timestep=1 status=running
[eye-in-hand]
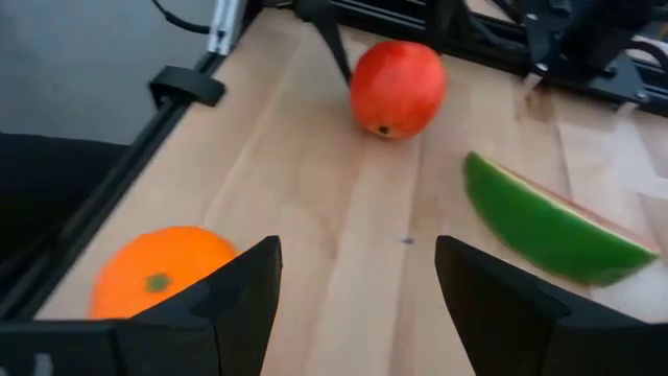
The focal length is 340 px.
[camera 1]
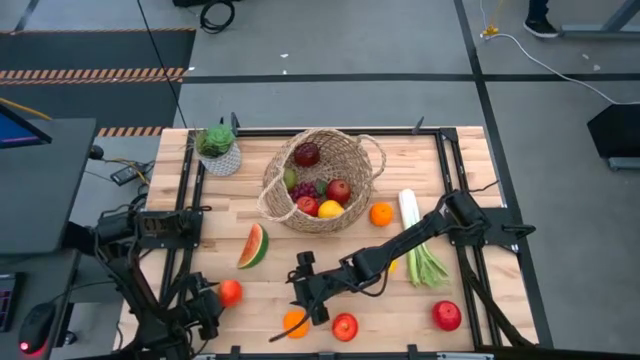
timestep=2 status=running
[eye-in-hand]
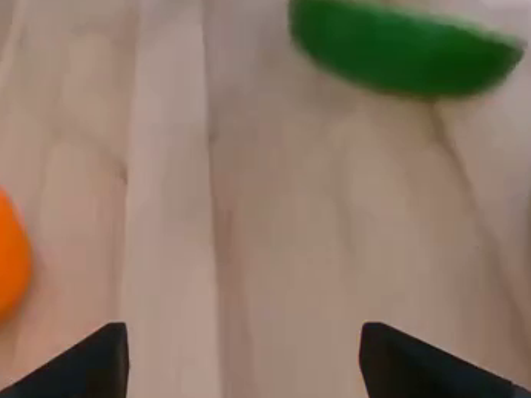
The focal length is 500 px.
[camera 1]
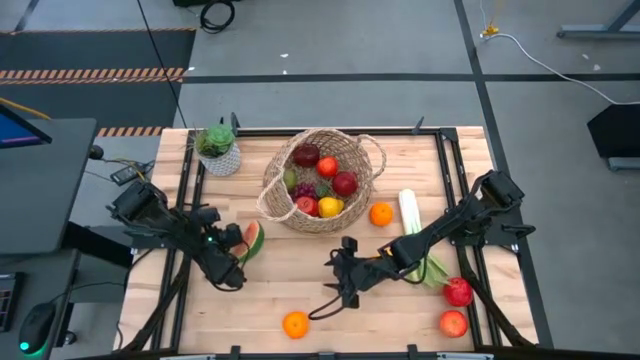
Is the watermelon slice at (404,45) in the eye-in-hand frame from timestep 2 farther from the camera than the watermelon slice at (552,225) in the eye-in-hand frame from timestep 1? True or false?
true
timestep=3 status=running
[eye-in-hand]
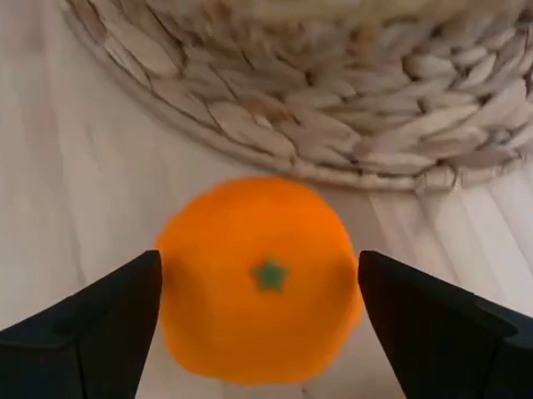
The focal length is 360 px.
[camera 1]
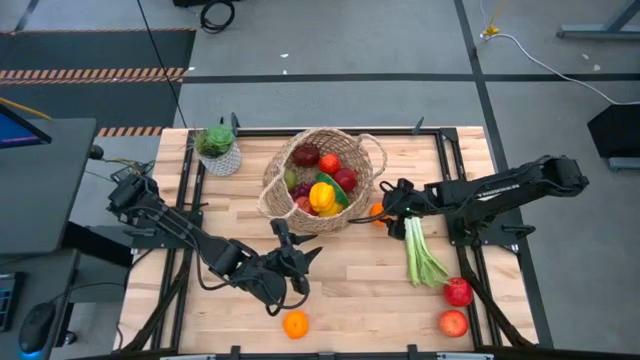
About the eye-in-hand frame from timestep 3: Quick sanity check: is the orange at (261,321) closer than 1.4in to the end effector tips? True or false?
true
